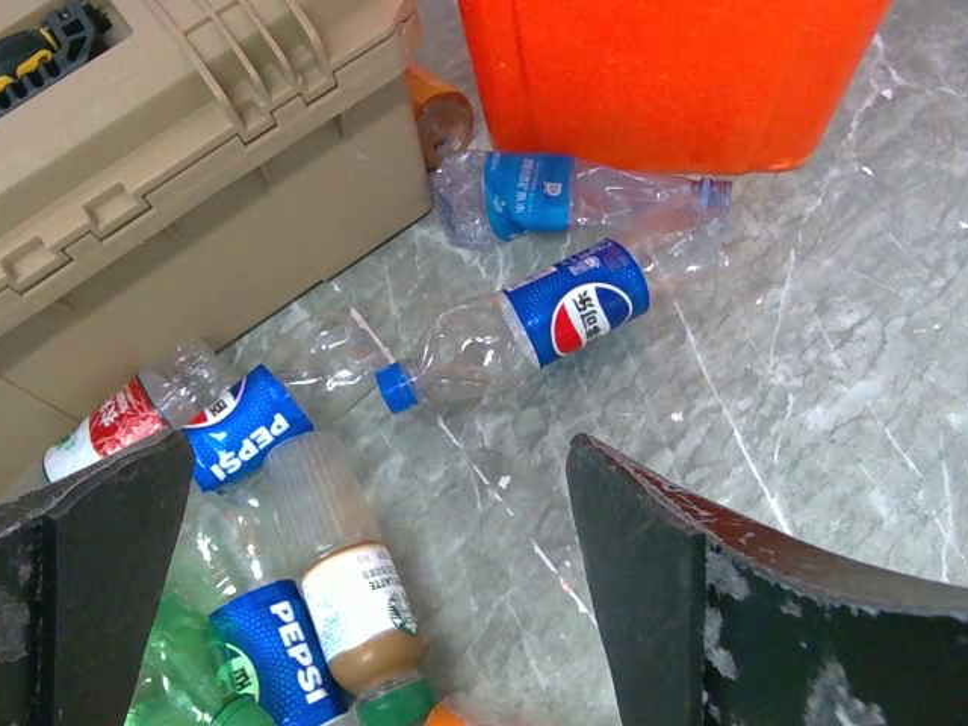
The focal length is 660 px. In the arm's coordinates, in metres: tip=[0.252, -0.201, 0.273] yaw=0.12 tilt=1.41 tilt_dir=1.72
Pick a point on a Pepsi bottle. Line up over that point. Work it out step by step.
Pepsi bottle: at (527, 324)
Spot straight below the gripper: (489, 620)
Error right in the image ~ 0.037 m
Error up in the image ~ 0.156 m
Image right, in the arm's axes = (cos(yaw), sin(yaw)) = (cos(0.12), sin(0.12)) = (0.993, 0.120)
Image up, in the arm's axes = (-sin(yaw), cos(yaw)) = (-0.120, 0.993)
Move = error right * image right + error up * image up = 0.037 * (0.993, 0.120) + 0.156 * (-0.120, 0.993) = (0.018, 0.159) m
Goal = tip + move = (0.252, -0.201) + (0.018, 0.159) = (0.270, -0.042) m
Length of the move = sqrt(0.018**2 + 0.159**2) = 0.160 m
Lined up already (within 0.02 m)? 0.160 >= 0.02, so no
